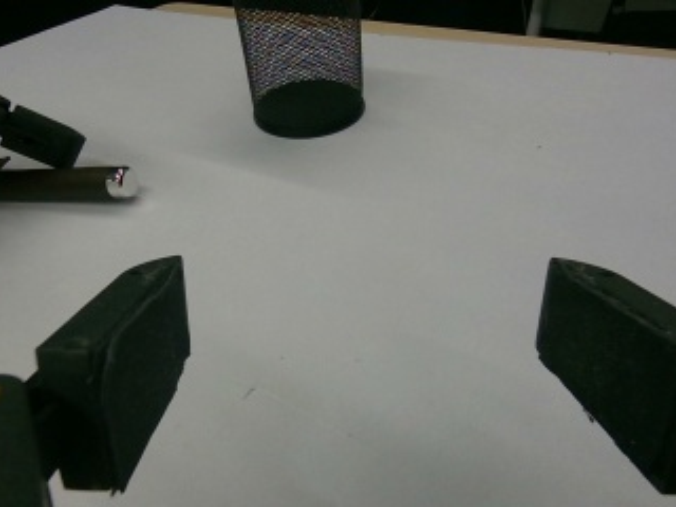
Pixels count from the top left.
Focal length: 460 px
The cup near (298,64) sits 28 cm from the camera.
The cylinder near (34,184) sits 27 cm from the camera.
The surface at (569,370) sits 9 cm from the camera.
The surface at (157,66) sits 43 cm from the camera.
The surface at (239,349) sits 19 cm from the camera.
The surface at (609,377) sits 8 cm from the camera.
